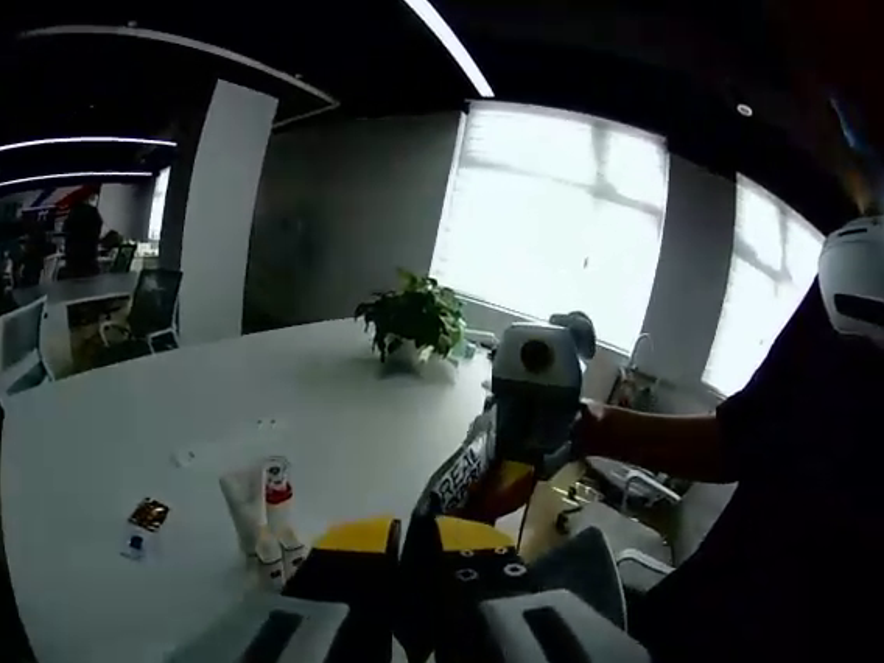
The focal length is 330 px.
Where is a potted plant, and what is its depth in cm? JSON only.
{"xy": [417, 321], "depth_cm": 112.4}
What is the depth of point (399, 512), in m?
0.557
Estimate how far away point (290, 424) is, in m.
0.749
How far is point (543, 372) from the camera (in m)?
0.237
